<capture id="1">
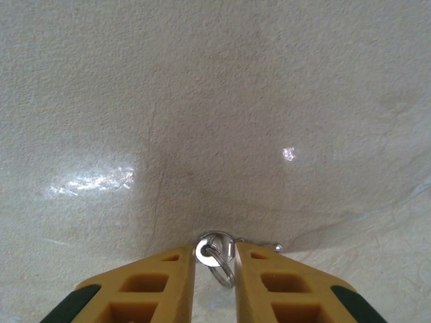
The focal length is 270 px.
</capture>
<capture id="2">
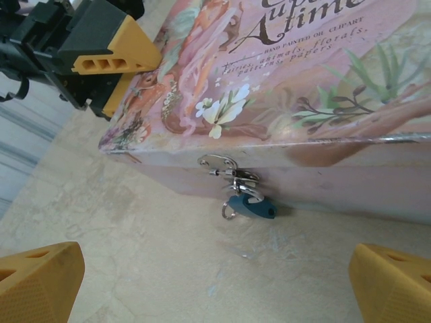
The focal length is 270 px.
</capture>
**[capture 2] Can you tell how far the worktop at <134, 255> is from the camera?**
around 25.0 centimeters

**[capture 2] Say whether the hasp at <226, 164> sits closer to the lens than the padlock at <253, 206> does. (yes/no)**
yes

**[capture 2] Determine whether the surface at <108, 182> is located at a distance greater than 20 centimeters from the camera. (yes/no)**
yes

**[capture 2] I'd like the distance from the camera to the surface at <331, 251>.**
around 15.0 centimeters

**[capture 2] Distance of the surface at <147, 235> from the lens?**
around 25.3 centimeters

